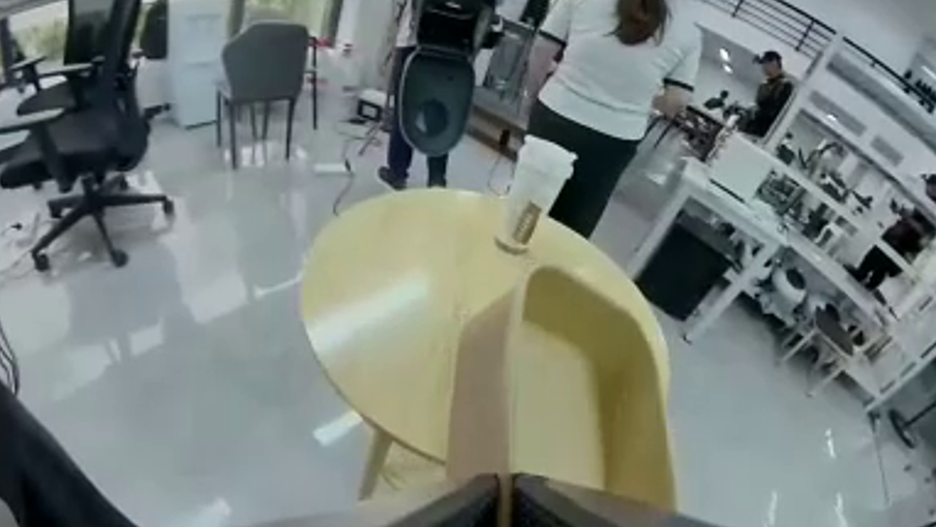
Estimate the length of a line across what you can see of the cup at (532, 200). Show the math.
Actual size ≈ 18.6 cm
Opposite edges: (516, 250), (551, 143)
Size in pixels = √((551 − 516)² + (250 − 143)²) = 113 px
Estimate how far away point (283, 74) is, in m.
1.54
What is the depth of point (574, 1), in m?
1.01
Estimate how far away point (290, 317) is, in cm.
126.6
